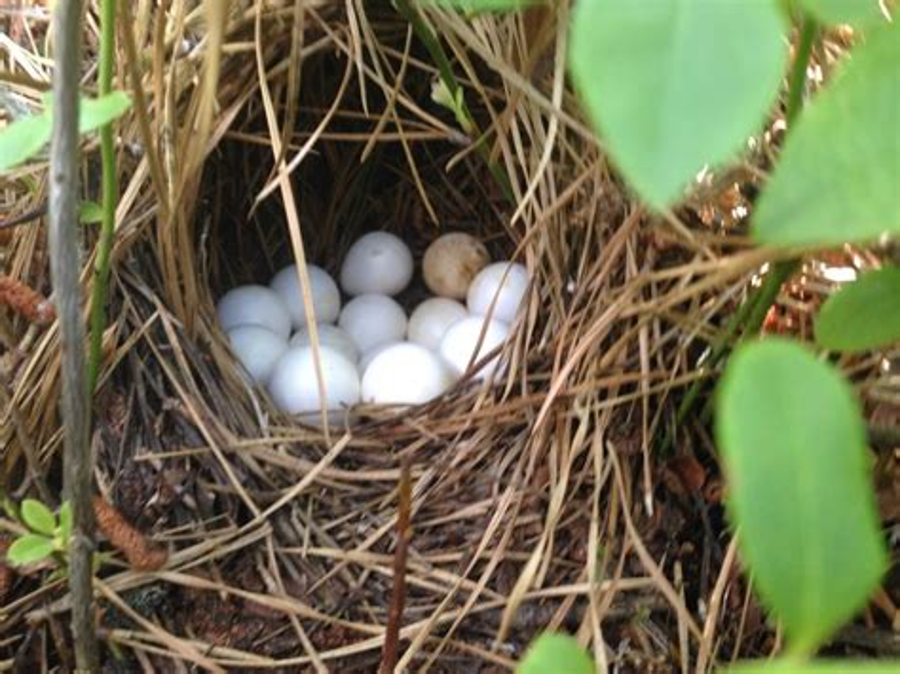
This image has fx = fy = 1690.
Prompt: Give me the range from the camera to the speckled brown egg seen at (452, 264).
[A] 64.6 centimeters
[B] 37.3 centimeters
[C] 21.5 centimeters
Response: A

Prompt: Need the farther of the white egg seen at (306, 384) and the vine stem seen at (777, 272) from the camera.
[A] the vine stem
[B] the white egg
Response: B

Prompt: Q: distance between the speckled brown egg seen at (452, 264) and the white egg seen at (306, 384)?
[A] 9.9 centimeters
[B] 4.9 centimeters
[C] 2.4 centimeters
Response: A

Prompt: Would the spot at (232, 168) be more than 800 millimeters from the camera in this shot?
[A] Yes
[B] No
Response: B

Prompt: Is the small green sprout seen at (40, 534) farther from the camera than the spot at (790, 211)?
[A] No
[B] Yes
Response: B

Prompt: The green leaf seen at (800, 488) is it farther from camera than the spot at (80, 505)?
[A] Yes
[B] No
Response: B

